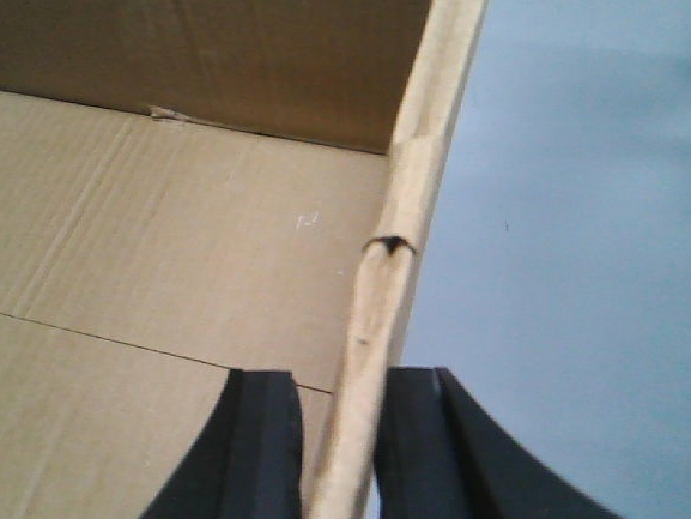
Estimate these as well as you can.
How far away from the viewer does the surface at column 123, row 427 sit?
288mm, roughly.
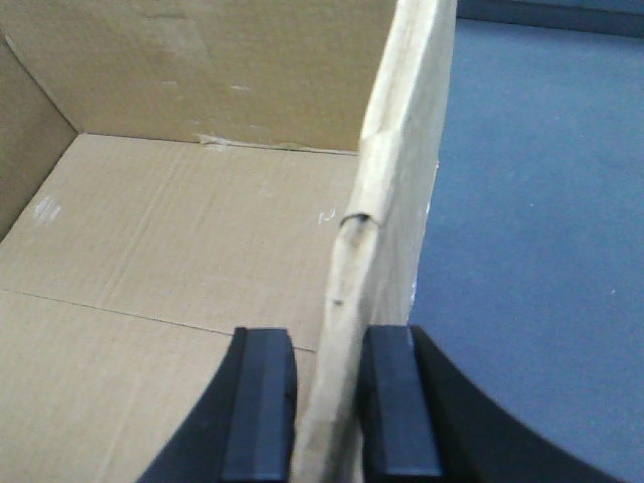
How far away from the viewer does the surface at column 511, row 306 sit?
526mm, roughly.
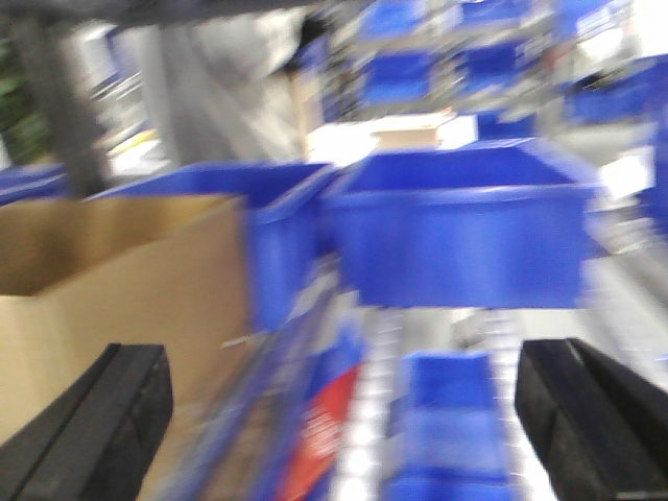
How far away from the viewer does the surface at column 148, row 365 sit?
111mm, roughly.
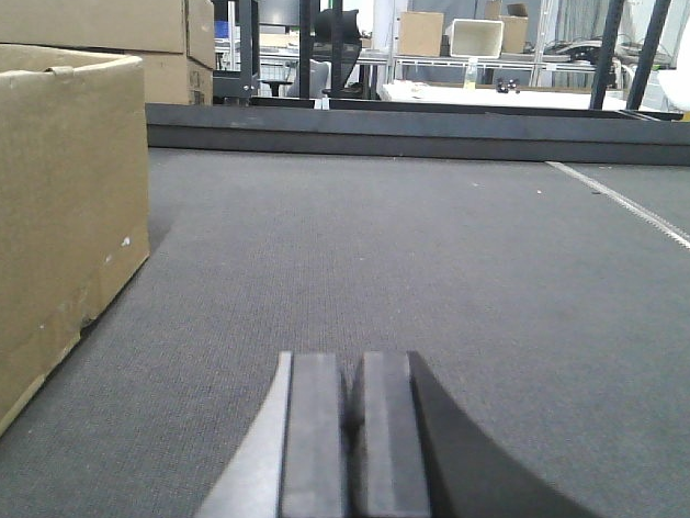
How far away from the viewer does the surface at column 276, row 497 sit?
76mm, roughly.
